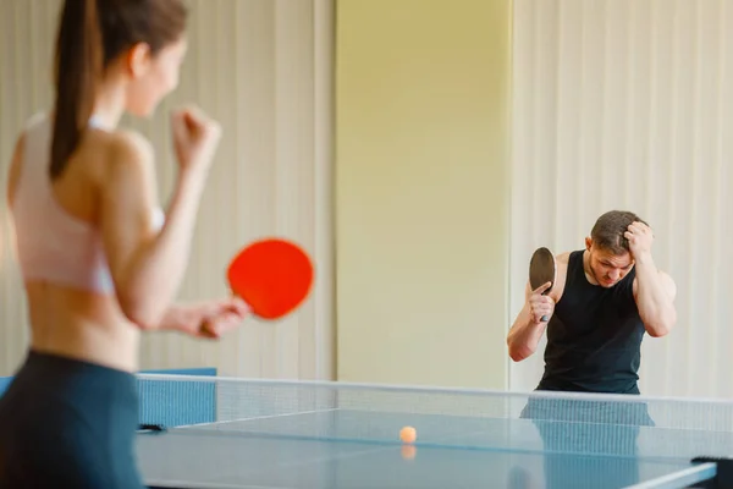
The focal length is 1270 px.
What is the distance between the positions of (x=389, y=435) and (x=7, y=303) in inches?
182

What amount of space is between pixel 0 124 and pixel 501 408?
4.39 m

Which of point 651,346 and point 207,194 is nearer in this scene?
point 651,346

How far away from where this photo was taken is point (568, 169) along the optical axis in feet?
20.6

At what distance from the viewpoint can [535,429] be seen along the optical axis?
387 centimetres

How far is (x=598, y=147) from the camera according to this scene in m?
6.23

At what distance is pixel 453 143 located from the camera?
21.4 feet

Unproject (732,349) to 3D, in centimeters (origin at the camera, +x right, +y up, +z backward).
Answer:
(171, -49, -596)

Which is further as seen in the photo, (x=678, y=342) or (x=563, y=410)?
(x=678, y=342)

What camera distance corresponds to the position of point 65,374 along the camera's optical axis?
1642mm

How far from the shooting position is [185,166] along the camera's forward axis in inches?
65.1

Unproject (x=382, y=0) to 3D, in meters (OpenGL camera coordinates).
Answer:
(0.09, 1.28, -6.70)

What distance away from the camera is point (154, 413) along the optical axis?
452cm

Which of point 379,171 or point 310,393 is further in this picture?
point 379,171

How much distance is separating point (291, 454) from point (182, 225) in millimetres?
1869

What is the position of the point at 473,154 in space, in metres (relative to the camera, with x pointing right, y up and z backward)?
(0.54, 0.46, -6.48)

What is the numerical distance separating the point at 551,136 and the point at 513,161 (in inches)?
9.2

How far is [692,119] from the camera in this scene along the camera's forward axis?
19.8 feet

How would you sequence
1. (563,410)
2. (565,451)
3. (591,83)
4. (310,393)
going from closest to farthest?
(565,451), (563,410), (310,393), (591,83)

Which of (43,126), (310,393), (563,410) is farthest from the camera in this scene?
(310,393)

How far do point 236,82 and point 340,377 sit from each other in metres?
1.76

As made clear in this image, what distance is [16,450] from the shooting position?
5.39 feet

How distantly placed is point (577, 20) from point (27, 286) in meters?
4.91
